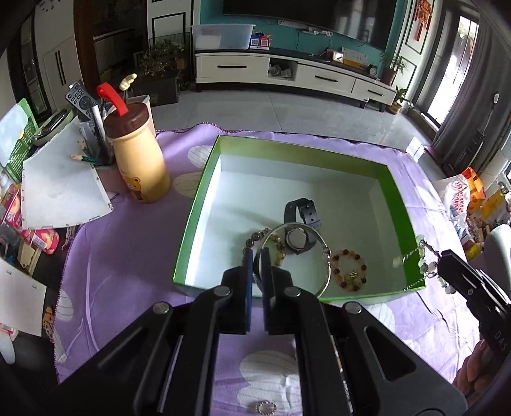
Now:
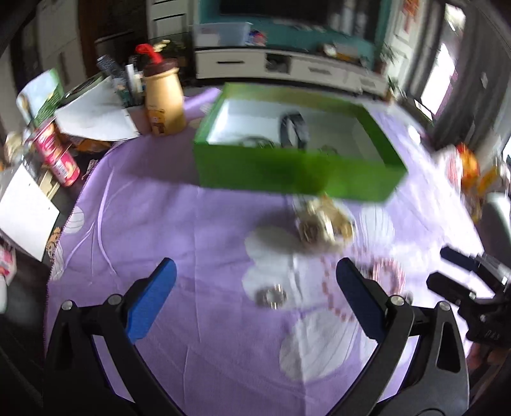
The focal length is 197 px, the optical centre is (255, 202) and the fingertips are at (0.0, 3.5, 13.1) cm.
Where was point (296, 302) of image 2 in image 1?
[284, 410]
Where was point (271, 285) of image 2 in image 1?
[264, 400]
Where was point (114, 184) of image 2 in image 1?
[94, 273]
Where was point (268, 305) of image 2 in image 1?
[259, 413]
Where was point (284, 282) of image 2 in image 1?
[276, 395]
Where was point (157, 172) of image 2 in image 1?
[138, 267]
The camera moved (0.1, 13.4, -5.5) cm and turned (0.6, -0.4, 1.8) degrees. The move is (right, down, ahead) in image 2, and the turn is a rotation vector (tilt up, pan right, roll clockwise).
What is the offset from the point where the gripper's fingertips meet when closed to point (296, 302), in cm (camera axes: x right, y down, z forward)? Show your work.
Same point in image 1: (284, 410)
Lens distortion: too large to triangulate
Estimated depth ≈ 17.5 cm
Right of the camera ≈ 4.1 cm
Down from the camera ≈ 9.9 cm
From the fingertips = (right, down, depth) - fingertips = (4.1, 9.9, 17.5) - (0.0, 3.5, 13.1) = (4.1, 6.4, 4.4) cm
Between the fingers? no
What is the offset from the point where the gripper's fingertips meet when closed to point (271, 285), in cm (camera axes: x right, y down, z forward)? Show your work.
Same point in image 1: (264, 400)
Lens distortion: too large to triangulate
Estimated depth ≈ 18.5 cm
Right of the camera ≈ 1.6 cm
Down from the camera ≈ 8.4 cm
From the fingertips = (right, down, depth) - fingertips = (1.6, 8.4, 18.5) - (0.0, 3.5, 13.1) = (1.6, 4.9, 5.4) cm
Between the fingers? no
